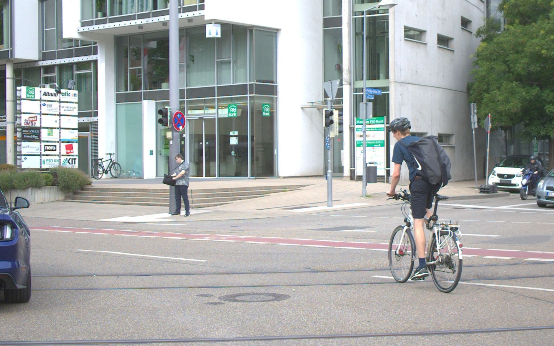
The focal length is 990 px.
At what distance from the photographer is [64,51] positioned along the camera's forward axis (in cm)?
4968

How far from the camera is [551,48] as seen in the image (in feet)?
131

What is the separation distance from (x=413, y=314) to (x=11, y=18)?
154 ft

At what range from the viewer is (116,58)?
46505 millimetres

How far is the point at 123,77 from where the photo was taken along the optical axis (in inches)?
1841

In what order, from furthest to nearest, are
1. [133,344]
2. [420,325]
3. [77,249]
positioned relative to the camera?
[77,249], [420,325], [133,344]

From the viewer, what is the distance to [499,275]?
12.8 m

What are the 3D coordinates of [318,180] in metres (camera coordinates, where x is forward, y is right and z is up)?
(40.32, 1.79, -0.45)

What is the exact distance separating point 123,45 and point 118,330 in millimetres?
39108

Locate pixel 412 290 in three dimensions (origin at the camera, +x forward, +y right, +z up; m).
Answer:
(11.32, 1.57, -1.38)

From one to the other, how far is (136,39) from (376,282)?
121 feet

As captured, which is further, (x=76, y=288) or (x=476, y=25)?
(x=476, y=25)

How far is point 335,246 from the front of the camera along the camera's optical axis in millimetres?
17364

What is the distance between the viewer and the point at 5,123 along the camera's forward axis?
172 ft

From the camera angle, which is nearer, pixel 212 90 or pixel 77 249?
pixel 77 249

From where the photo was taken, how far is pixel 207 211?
30316 mm

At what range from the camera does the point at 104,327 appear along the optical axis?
29.5 feet

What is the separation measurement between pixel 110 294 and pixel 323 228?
12701mm

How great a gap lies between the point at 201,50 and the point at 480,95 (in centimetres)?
1355

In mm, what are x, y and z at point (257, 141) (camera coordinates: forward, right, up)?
(41442, -753, 1156)

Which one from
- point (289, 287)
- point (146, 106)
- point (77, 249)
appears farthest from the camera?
point (146, 106)

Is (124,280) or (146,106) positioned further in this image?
(146,106)

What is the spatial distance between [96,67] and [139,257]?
34.4 meters
